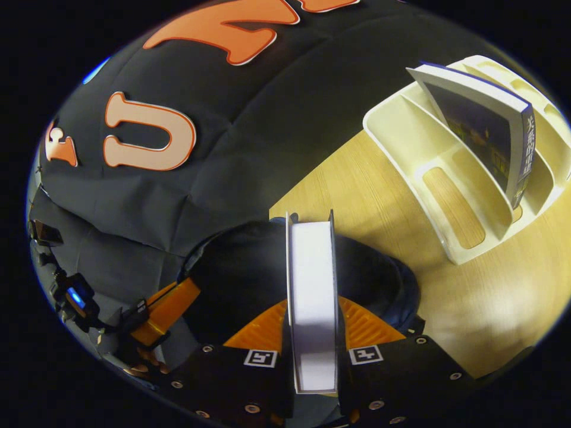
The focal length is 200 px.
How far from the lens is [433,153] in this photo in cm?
27.0

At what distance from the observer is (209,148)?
463 mm

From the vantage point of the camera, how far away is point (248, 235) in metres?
0.25

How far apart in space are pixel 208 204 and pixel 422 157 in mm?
694

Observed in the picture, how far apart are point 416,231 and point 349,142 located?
364mm

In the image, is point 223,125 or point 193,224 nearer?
point 223,125

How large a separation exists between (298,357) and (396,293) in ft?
0.60

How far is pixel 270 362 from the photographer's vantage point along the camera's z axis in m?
0.06

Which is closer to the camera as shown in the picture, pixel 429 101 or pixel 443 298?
pixel 429 101

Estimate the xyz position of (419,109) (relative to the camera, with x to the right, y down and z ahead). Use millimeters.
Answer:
(184, -175, 182)

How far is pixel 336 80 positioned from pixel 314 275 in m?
0.46

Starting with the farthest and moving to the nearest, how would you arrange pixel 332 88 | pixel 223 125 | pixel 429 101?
pixel 223 125 > pixel 332 88 > pixel 429 101

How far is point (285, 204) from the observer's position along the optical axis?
0.71m

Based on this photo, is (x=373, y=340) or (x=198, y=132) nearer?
(x=373, y=340)

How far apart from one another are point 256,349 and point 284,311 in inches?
2.09

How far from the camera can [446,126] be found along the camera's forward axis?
213 mm

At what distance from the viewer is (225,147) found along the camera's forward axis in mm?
474

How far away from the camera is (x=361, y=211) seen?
424 mm

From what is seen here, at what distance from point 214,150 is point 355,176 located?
39.0cm

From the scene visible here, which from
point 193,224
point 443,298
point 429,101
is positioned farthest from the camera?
point 193,224

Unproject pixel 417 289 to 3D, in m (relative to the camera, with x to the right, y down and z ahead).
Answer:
(0.198, 0.131, 0.220)

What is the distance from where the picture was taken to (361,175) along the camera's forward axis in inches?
17.98

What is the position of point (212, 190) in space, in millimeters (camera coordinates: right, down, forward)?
(-254, -92, 626)
